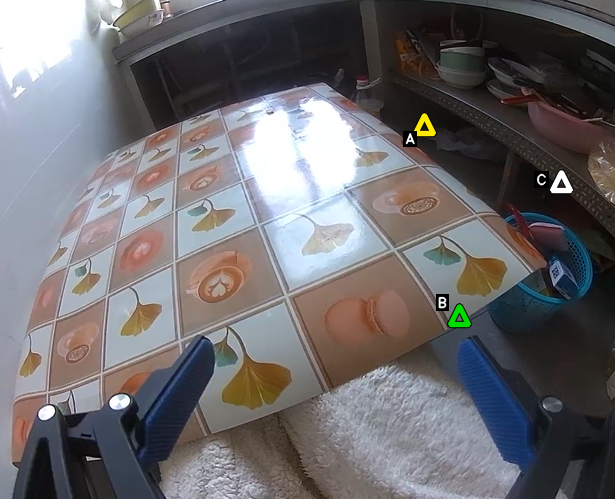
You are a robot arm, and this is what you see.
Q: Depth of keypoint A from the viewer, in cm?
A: 118.6 cm
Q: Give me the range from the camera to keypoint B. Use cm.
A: 19.8 cm
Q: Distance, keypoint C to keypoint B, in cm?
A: 53.8 cm
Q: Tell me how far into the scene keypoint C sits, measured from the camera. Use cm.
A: 46.0 cm
